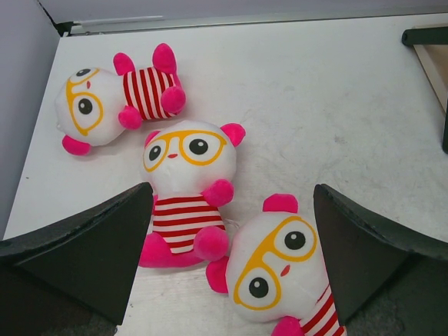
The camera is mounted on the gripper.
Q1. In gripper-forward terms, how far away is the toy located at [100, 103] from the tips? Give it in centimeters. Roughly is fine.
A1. 23 centimeters

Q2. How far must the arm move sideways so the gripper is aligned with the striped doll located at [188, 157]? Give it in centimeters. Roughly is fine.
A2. left by 6 centimeters

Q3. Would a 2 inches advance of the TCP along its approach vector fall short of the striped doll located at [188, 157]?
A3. yes

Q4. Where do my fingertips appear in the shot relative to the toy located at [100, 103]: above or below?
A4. below

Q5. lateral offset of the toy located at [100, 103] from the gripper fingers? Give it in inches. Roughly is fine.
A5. left by 8 inches

